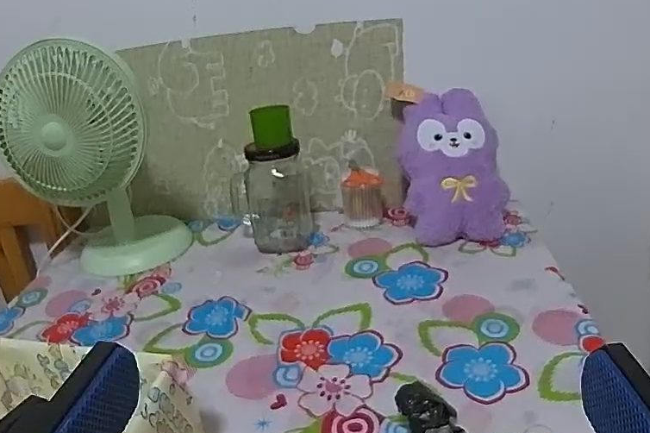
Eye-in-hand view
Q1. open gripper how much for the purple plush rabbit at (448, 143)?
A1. about 11.9 cm

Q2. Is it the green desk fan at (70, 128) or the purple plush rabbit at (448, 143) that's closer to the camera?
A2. the green desk fan

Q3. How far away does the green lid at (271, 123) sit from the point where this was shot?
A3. about 64.9 cm

